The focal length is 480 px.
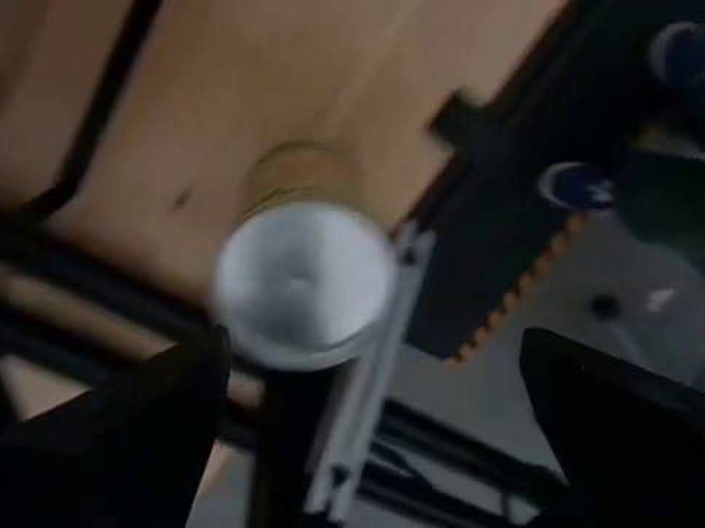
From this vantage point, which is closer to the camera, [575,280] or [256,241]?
[256,241]

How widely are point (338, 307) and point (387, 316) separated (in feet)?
0.251

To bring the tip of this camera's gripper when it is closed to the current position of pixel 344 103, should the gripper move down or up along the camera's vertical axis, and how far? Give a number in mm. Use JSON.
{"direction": "up", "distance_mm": 102}

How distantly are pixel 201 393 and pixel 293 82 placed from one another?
0.186 m

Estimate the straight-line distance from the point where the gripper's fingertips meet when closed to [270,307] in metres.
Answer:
0.079

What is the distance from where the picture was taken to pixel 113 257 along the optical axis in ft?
0.871

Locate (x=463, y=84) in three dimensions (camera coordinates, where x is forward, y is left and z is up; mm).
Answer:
(244, -56, 92)

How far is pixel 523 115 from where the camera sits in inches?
9.98

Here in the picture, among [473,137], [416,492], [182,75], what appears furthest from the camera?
[416,492]

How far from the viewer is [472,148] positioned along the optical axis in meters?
0.254

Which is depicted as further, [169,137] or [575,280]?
[575,280]

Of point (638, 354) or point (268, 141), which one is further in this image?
point (638, 354)

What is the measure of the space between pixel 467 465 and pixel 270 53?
12.17 inches

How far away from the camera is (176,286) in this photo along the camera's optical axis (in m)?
0.277

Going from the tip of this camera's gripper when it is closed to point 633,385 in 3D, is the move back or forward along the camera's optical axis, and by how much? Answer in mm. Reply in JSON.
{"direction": "back", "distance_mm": 34}

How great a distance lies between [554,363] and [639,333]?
1.456 m

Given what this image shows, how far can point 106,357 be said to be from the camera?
282 millimetres

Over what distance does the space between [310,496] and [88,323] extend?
16.5cm

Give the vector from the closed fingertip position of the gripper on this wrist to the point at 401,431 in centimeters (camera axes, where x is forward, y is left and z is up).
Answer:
(21.9, -2.6, -9.6)

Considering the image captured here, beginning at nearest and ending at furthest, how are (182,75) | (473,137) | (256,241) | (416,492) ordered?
1. (256,241)
2. (182,75)
3. (473,137)
4. (416,492)

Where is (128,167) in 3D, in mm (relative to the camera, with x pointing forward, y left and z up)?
(244, 117, 50)

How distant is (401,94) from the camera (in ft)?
0.796

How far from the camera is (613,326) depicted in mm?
1311

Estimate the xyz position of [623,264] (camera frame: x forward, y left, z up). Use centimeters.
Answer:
(122.6, -69.2, -0.2)

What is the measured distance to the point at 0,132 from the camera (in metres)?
0.230

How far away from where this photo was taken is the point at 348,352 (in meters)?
0.197

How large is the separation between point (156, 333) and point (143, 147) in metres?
0.101
